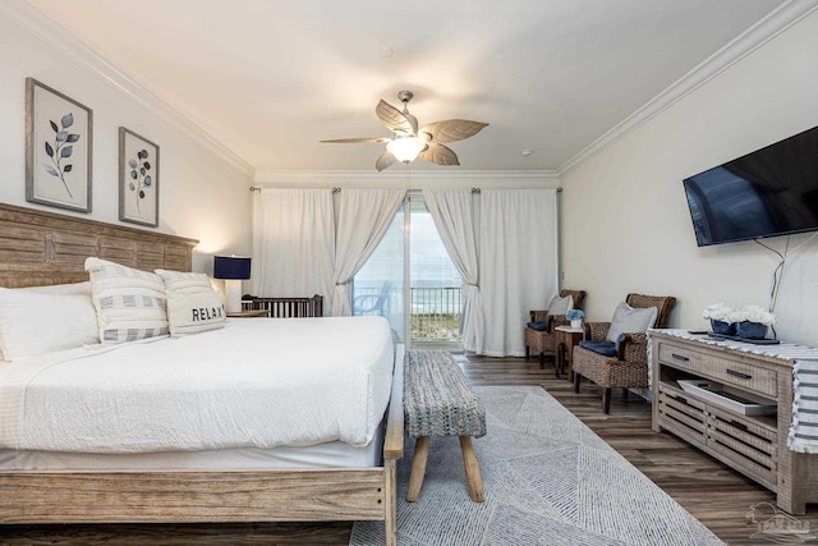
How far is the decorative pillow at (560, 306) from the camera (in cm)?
463.7
